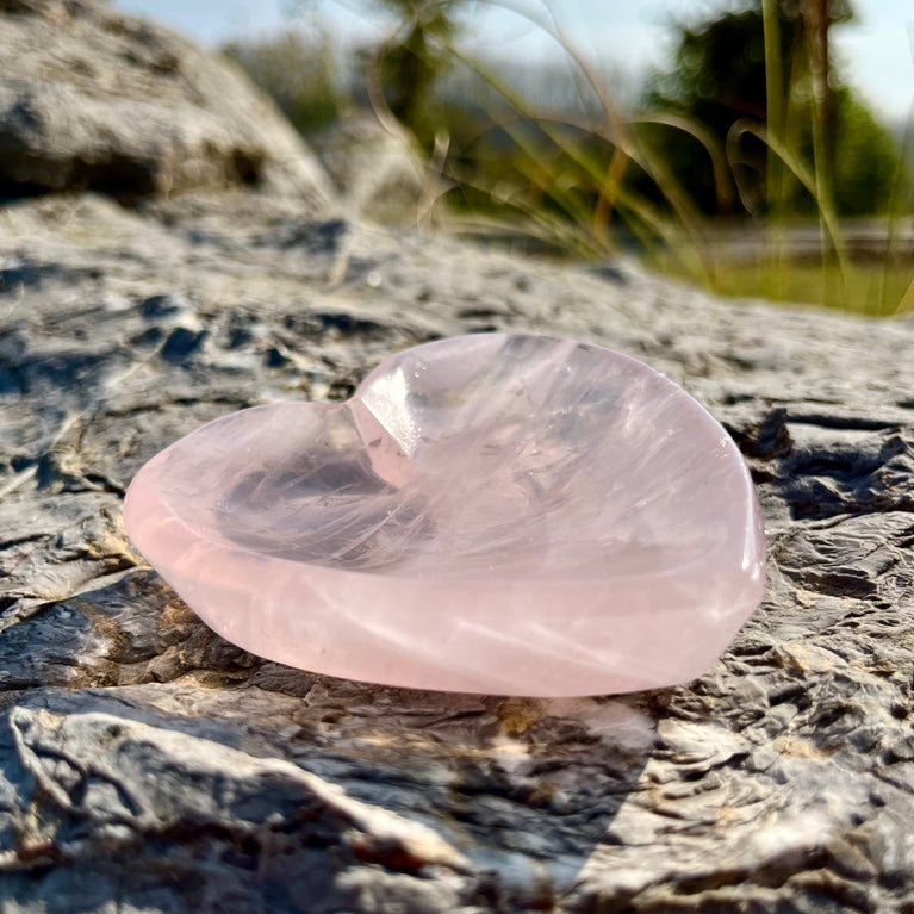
What's the camera's distance to the translucent pink stone at pixel (467, 524) (millimetres)? Tell me briefly.
Answer:
The translucent pink stone at pixel (467, 524) sits about 160mm away.
Need the closer of the point at (28, 109) and the point at (181, 507) to the camera. Tell me briefly.
Answer:
Looks like the point at (181, 507).
Distance of the point at (300, 516) from the lens (millimetres)? Tell me briefly.
Answer:
I'd say 162mm.
